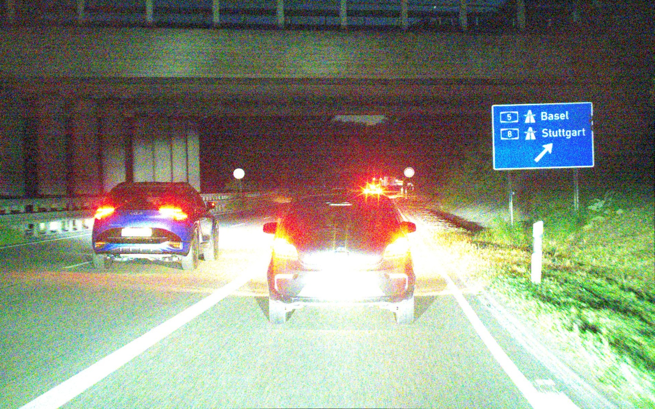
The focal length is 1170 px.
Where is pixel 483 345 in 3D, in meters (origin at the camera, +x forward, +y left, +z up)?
(11.21, -1.52, -1.39)

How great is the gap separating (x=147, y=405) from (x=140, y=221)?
11968 mm

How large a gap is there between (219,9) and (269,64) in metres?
3.26

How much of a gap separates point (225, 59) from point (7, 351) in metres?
24.8

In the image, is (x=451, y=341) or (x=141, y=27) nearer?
(x=451, y=341)

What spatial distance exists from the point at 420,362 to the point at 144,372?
240 centimetres

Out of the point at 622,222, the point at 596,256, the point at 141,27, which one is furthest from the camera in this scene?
the point at 141,27

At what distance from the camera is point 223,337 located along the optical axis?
1172 cm

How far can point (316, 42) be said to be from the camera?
35.5m

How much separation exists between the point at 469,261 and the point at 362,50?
1484 centimetres

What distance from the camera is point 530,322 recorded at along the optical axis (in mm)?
12463

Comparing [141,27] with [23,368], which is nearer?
[23,368]

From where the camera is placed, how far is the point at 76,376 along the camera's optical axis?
9243 millimetres

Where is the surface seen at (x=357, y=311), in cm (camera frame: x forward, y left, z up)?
(1176, -33, -111)

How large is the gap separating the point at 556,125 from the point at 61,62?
14.1 meters

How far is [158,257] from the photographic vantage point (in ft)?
66.2

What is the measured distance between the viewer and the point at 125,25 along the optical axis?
34.4m

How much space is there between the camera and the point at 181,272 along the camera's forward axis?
20187mm

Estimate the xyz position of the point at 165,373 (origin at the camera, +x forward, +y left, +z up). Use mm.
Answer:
(9412, 1289, -1389)

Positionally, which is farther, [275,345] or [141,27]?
[141,27]

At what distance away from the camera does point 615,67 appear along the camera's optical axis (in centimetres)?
2697

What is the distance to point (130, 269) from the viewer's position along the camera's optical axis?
69.0ft

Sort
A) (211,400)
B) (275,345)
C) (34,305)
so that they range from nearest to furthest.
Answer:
1. (211,400)
2. (275,345)
3. (34,305)
